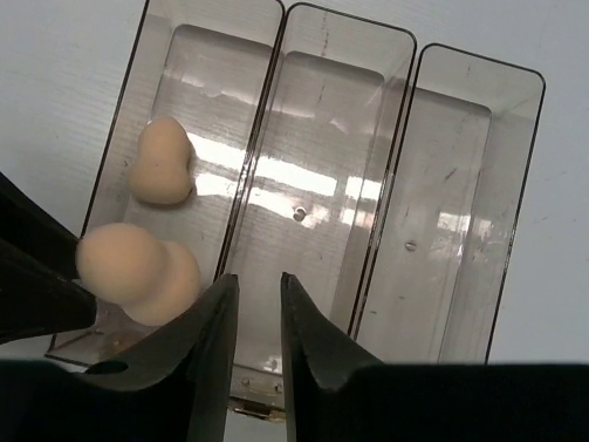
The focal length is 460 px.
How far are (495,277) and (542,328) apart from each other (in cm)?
4.9

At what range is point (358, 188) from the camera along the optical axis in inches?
12.67

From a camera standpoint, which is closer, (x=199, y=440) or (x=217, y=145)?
(x=199, y=440)

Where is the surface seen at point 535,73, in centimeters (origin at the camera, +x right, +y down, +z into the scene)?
(17.5, -10.7, 34.0)

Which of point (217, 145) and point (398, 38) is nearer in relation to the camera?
point (398, 38)

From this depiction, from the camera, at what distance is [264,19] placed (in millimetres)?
292

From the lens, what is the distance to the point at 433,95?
0.33 m

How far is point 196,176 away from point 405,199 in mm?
146

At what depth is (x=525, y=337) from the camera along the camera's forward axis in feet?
1.06

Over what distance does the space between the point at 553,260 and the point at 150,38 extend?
12.78 inches

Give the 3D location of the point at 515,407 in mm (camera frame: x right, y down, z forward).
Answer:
(16, 13, 32)

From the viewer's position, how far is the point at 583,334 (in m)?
0.33

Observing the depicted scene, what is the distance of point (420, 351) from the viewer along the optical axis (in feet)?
1.04

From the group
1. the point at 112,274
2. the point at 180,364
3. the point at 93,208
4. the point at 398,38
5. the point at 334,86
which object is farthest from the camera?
the point at 334,86

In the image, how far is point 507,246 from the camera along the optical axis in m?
0.33

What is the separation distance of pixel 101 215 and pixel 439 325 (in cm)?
24.4

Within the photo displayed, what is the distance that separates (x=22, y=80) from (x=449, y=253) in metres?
0.32

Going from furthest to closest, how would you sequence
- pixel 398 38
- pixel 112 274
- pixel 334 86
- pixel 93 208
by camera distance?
pixel 334 86 > pixel 93 208 > pixel 398 38 > pixel 112 274

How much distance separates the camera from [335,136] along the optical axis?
323mm

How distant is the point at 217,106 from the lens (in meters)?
0.32

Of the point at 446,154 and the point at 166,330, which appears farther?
the point at 446,154

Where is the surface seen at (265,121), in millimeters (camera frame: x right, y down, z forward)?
(-21, -69, 320)

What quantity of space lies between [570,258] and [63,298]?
328 mm
